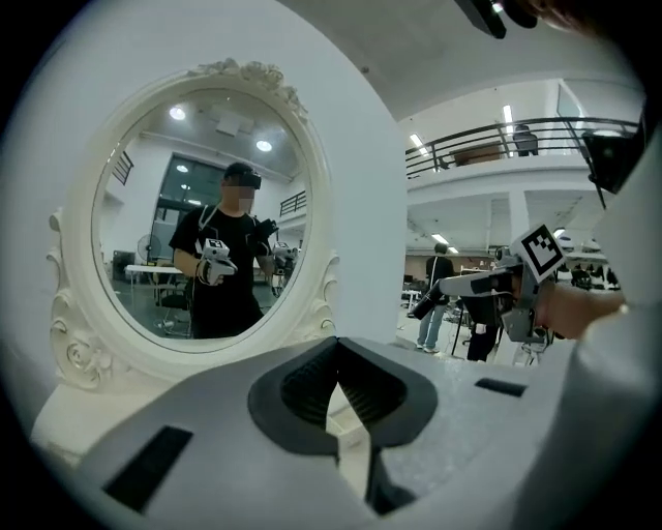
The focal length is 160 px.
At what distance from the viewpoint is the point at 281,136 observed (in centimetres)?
31.3

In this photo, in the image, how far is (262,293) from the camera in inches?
12.62

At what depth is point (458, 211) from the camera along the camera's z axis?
268.9 centimetres

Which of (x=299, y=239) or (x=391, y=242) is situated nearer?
(x=299, y=239)

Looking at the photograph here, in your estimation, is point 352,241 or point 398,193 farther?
point 398,193

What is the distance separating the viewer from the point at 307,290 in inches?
13.60

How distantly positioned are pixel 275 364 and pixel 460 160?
3780 millimetres

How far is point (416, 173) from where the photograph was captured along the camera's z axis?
276.2cm

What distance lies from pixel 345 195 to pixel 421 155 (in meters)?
3.309

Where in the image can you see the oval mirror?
[197, 217]

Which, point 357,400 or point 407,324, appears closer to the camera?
point 357,400

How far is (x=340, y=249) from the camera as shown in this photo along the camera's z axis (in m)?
0.468

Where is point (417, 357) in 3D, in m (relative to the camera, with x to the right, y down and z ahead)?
(0.046, 0.052, 0.071)

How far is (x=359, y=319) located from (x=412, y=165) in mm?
3462

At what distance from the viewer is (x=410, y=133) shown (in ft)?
11.507

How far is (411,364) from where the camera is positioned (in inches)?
2.57

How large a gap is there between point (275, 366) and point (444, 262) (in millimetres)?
2512

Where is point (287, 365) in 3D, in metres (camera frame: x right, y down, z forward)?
(-0.023, 0.051, 0.068)
